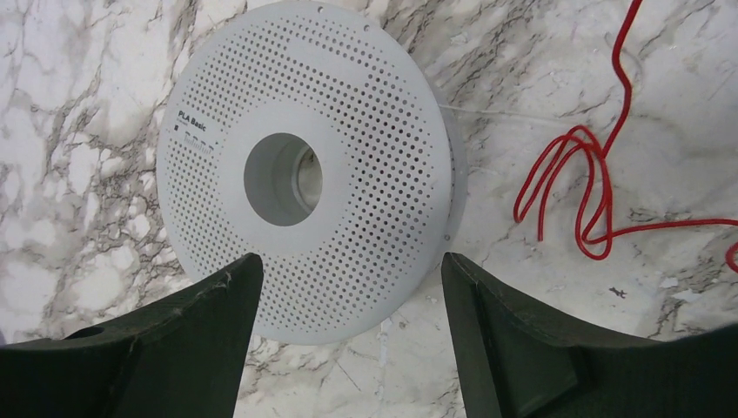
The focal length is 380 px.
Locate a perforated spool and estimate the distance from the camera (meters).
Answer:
(365, 131), 0.198 meters

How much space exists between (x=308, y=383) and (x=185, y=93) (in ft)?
0.774

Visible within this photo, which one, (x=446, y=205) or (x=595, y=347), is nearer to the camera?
(x=595, y=347)

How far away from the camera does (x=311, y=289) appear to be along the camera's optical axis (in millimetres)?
219

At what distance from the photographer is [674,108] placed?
204 millimetres

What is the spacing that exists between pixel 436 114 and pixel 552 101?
88 millimetres

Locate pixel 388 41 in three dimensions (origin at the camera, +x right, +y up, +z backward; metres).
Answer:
(0.008, 0.087, -0.190)

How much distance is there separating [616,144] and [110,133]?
0.424 metres

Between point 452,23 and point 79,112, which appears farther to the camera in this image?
point 79,112

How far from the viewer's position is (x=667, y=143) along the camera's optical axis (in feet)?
0.678

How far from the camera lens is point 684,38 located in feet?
0.655

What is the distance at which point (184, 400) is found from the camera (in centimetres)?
8.4

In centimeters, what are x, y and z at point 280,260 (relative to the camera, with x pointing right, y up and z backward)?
(-5.5, -2.8, -22.5)

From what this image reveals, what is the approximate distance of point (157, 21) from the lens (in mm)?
329

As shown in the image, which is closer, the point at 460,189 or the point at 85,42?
the point at 460,189

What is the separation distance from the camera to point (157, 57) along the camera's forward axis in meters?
0.332

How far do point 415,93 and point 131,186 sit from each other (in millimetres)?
308

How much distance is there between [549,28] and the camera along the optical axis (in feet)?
0.727
